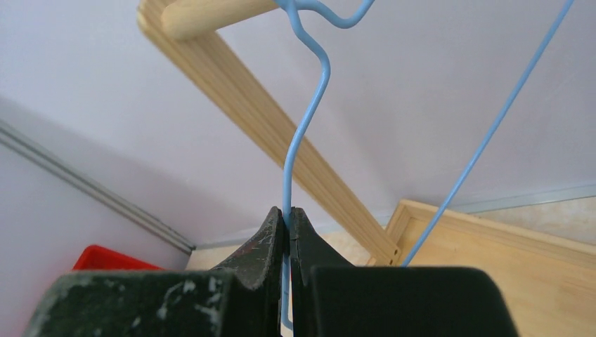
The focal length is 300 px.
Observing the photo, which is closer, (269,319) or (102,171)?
(269,319)

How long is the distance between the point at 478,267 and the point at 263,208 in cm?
48.3

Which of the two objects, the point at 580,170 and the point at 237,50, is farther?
the point at 580,170

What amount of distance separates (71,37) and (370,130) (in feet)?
1.668

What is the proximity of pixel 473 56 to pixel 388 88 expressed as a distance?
118 millimetres

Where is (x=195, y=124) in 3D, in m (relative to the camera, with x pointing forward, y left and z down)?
(0.589, 0.200, -0.089)

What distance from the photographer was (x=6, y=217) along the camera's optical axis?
0.647 meters

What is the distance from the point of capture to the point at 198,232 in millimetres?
945

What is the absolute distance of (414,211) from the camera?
2.027 feet

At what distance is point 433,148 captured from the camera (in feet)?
1.774

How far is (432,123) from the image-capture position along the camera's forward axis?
501mm

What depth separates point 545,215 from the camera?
0.525 metres

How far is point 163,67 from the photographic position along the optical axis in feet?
1.630

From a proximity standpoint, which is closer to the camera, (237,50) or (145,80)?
(237,50)

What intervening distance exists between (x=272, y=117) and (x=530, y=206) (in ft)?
1.689

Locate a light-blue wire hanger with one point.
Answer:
(307,119)

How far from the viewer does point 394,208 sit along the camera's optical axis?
2.268 feet

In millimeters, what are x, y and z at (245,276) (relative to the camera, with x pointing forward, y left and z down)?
(68, 12, 24)
